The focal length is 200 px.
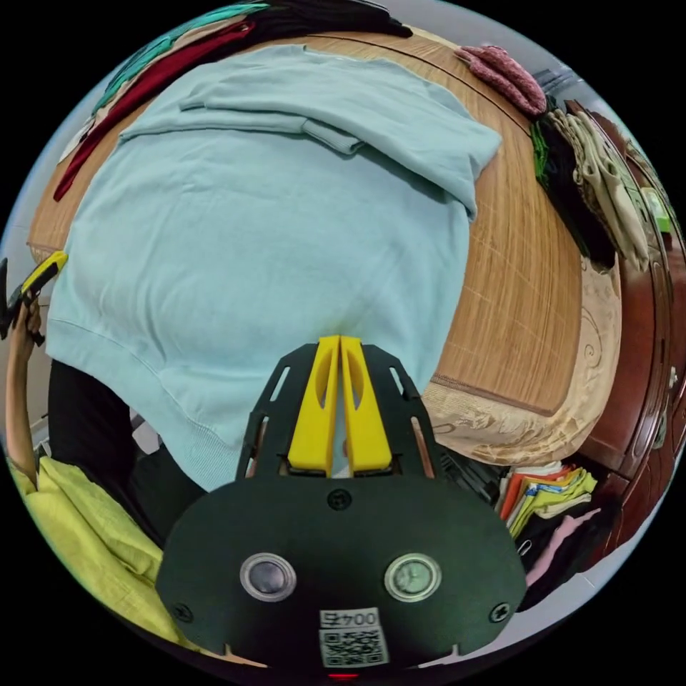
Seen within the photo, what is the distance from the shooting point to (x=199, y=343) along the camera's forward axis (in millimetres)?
211

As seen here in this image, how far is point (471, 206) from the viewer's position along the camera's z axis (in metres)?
0.204

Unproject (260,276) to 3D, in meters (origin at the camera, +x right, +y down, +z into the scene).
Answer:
(-0.099, -0.085, 0.213)

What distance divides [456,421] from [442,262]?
25.4 cm

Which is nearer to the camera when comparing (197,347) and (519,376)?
(197,347)

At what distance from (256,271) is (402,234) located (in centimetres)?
18.3

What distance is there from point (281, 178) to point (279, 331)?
0.210 meters

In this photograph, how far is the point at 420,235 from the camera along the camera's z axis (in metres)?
0.221

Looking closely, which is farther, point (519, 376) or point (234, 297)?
point (519, 376)

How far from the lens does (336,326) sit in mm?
227

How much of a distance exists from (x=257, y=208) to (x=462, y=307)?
1.044 feet

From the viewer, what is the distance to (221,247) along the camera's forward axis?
0.201m

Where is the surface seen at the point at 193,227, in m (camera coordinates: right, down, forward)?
(-0.200, -0.160, 0.187)

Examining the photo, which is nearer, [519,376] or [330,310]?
[330,310]

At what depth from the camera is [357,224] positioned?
0.223 metres

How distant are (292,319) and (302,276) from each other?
0.172ft

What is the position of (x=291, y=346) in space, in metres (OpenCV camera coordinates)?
(-0.062, -0.003, 0.227)

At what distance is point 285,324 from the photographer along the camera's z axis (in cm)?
22.3

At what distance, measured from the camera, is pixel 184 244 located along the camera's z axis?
18.8 centimetres

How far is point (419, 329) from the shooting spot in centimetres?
22.4

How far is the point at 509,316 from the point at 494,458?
429 millimetres
